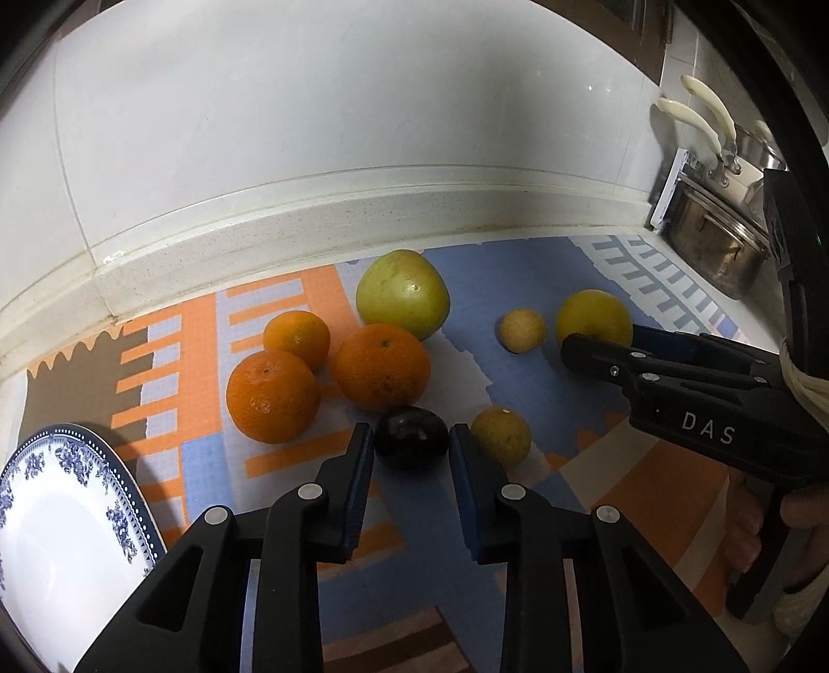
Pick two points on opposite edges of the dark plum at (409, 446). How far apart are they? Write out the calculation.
True size ≈ 2.5 cm
Edges: (407, 470), (415, 407)
Size in pixels = √((415 − 407)² + (470 − 407)²) = 64 px
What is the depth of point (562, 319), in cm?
16.5
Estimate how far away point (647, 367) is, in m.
0.10
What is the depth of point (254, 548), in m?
0.06
